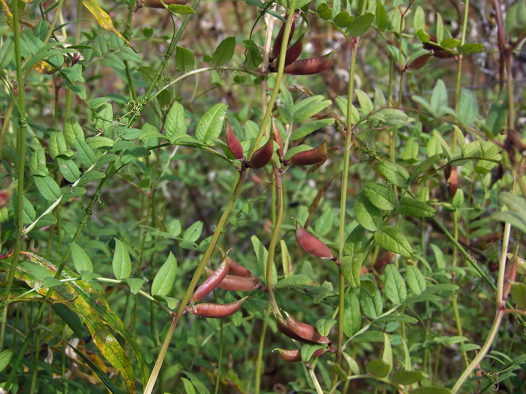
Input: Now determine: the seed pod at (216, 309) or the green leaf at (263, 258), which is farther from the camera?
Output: green leaf
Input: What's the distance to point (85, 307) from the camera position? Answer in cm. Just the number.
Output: 25.1
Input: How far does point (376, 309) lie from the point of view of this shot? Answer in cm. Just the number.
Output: 26.5
